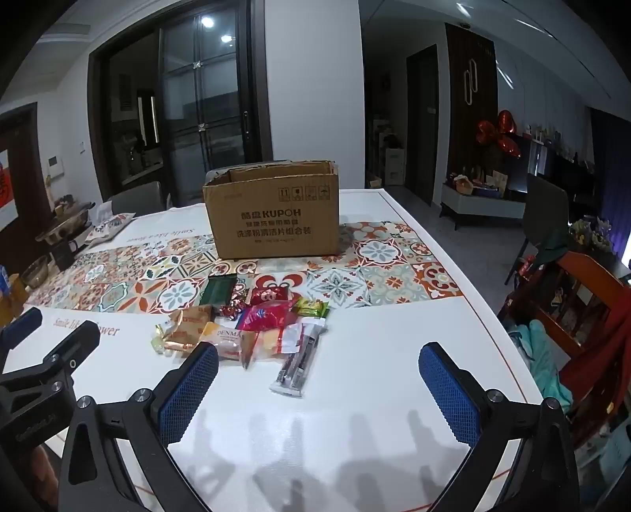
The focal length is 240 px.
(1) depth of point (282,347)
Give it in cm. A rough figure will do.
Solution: 26 cm
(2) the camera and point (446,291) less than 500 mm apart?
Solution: yes
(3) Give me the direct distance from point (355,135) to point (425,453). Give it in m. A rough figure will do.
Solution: 1.59 m
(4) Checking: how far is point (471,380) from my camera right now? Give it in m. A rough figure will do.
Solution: 0.07 m
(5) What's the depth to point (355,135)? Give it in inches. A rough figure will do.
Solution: 54 in
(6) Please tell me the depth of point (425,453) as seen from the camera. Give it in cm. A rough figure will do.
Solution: 16 cm
